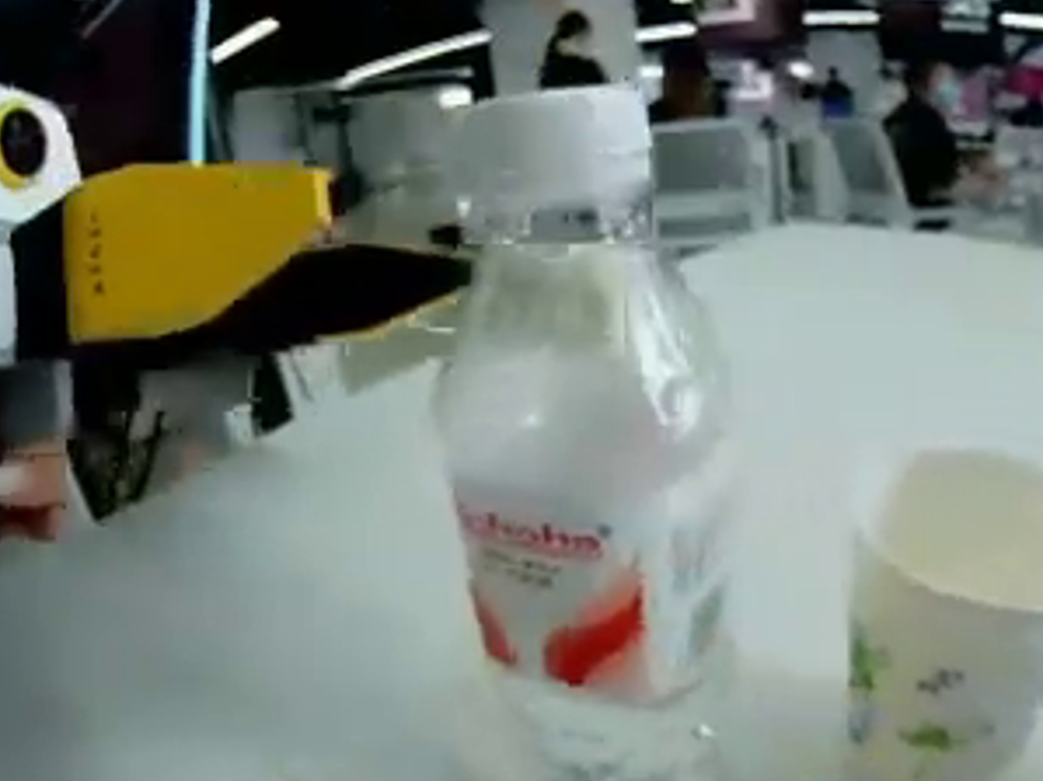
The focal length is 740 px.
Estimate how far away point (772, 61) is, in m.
2.876
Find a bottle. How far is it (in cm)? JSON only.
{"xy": [577, 395], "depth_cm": 12.4}
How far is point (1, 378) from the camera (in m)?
0.137
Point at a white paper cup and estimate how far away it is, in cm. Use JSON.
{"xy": [988, 556], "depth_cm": 17.5}
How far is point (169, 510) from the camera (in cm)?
40.0
